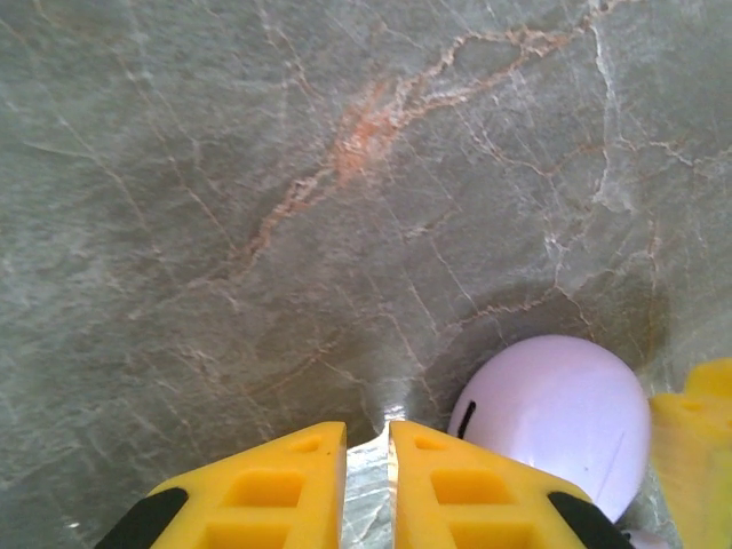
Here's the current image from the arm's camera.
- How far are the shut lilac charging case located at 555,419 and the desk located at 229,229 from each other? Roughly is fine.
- 7 cm
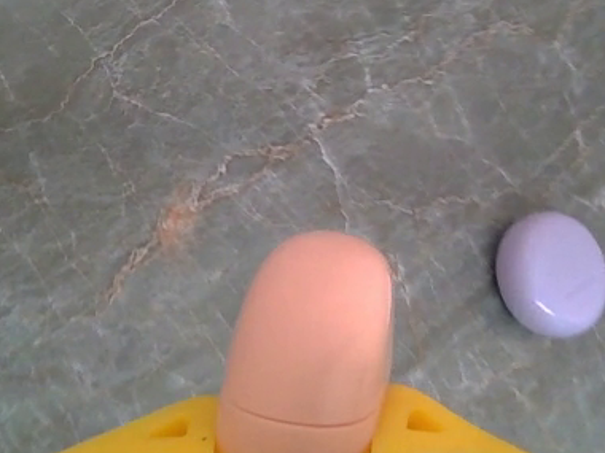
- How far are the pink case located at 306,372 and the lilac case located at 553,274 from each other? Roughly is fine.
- 19 cm
